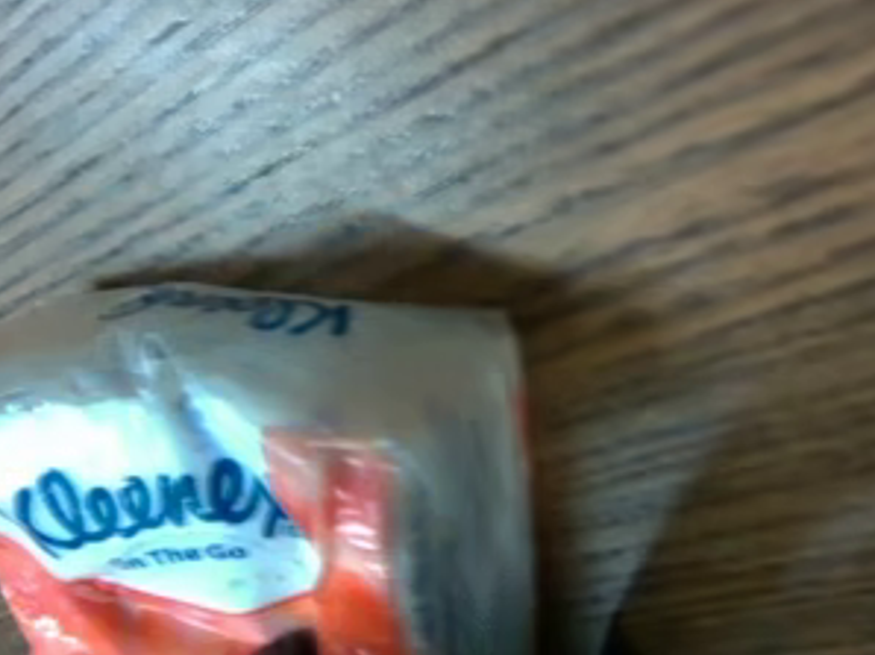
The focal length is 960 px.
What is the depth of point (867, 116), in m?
0.068
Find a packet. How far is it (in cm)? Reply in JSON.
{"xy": [218, 468], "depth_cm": 8.0}
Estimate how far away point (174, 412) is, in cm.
8.0
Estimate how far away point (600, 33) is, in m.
0.073
